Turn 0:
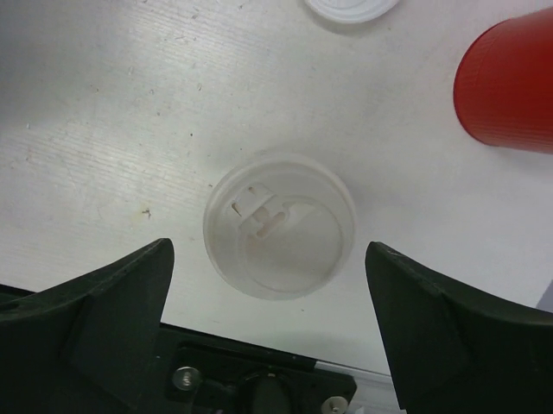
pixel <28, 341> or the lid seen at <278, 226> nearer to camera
Pixel <28, 341>.
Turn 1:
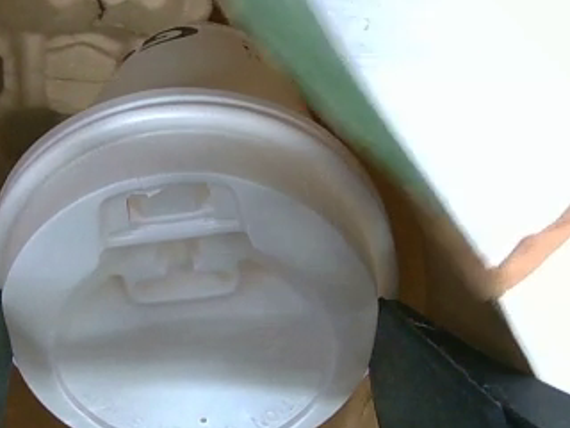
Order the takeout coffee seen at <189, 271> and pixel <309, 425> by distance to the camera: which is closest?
The takeout coffee seen at <189, 271>.
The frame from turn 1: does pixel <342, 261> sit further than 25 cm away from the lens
No.
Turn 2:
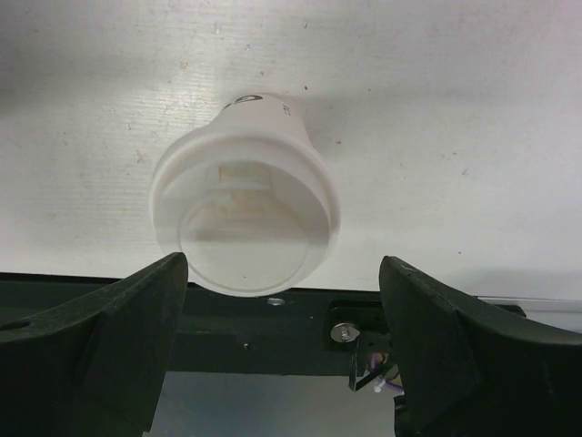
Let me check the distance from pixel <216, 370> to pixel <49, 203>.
24.9 cm.
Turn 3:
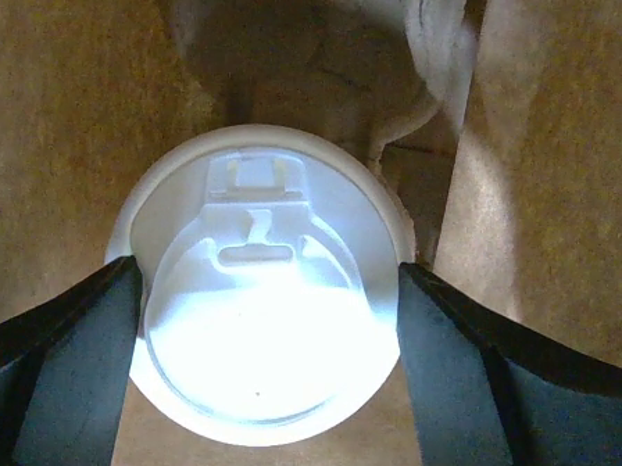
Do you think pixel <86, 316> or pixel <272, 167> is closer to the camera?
Pixel <86, 316>.
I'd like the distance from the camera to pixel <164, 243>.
12.7 cm.
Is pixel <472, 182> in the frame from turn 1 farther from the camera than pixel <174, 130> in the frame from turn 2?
Yes.
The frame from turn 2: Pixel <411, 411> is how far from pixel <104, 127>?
25.4 cm.
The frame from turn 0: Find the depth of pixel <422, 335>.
9.4 cm.
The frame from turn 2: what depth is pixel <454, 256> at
32.0 cm.
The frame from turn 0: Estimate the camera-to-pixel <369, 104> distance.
28.8 cm.
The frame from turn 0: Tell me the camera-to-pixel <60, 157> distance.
27.7 cm.
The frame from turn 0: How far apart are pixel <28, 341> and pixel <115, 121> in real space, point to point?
24.5 cm.
